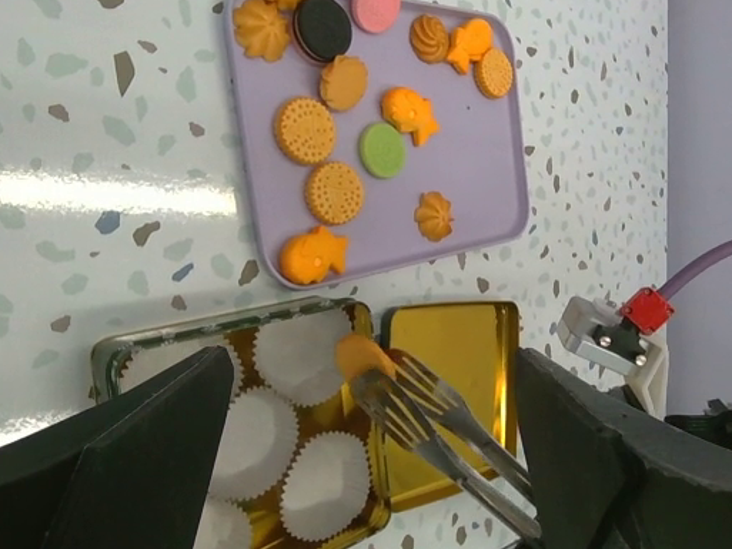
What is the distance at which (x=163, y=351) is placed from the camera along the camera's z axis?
32.6cm

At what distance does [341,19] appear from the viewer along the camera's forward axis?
0.41 meters

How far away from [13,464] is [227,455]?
0.953ft

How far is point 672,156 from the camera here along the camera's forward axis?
0.80 meters

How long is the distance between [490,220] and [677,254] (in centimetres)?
44.8

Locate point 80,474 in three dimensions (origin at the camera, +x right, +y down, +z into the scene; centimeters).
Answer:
(-3.9, 2.8, 7.9)

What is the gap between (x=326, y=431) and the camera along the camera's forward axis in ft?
1.31

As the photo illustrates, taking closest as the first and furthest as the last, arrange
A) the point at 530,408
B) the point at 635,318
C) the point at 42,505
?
the point at 42,505, the point at 530,408, the point at 635,318

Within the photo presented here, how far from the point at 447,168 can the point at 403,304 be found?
13.2cm

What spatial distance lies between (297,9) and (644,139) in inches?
22.24

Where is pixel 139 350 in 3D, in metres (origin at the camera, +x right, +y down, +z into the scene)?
(-0.123, 0.041, 0.310)

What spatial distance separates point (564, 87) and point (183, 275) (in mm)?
484

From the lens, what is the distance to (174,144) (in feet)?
1.18

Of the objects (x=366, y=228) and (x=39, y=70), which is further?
(x=366, y=228)

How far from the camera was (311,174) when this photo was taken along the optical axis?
0.41 m

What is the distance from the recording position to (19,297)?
311mm

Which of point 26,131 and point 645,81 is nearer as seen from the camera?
point 26,131

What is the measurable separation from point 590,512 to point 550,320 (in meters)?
0.56

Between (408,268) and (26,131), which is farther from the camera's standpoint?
(408,268)

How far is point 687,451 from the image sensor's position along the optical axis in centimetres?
7.7

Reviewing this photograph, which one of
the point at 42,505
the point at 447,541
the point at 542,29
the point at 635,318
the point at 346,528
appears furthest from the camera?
the point at 542,29

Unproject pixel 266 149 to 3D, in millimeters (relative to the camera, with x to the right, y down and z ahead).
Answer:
(-70, -88, 395)

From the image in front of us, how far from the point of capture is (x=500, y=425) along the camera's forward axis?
1.851ft
